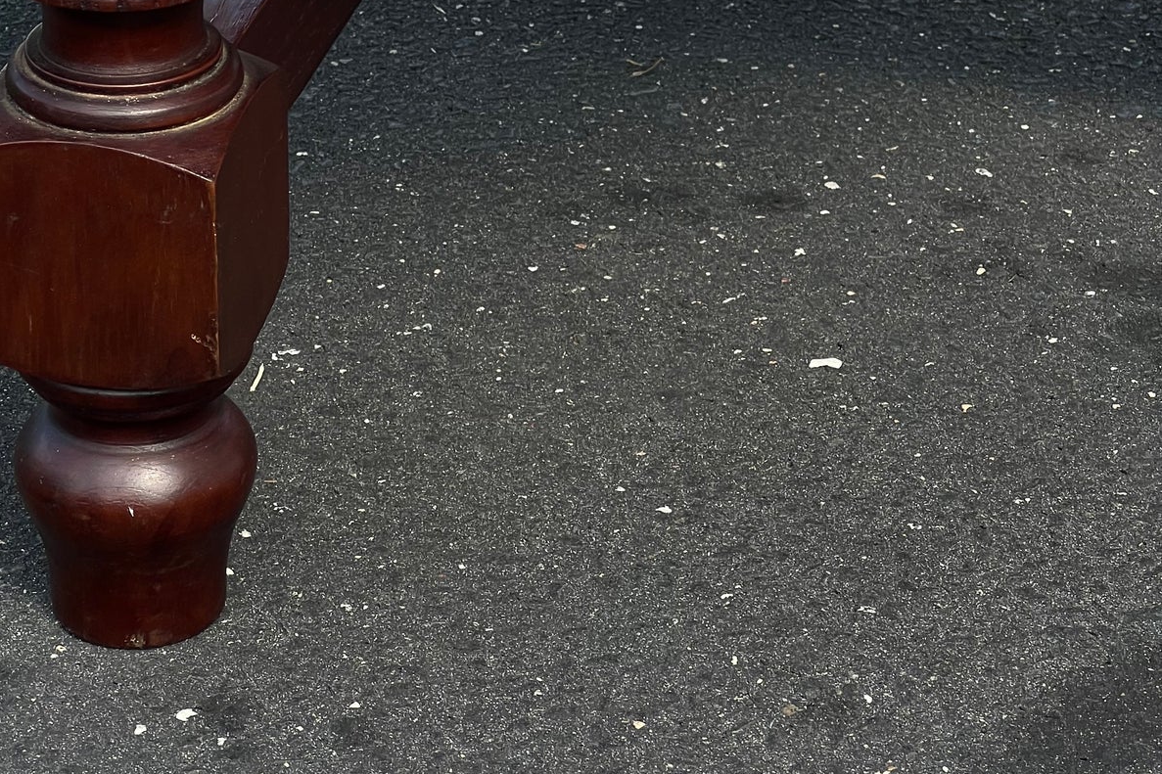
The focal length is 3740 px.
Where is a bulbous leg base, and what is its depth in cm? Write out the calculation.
Pixel: (136, 509)
Edge pixels: (129, 399), (144, 646)
Span in pixels = sqrt((144 - 129)^2 + (646 - 399)^2) = 247 px
Real span: about 7.4 cm
Depth = focal length * real span / span in pixels = 3740 * 7.4 / 247 = 112.0 cm
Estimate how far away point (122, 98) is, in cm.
107.4
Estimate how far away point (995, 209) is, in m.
1.394
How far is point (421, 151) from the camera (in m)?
1.433
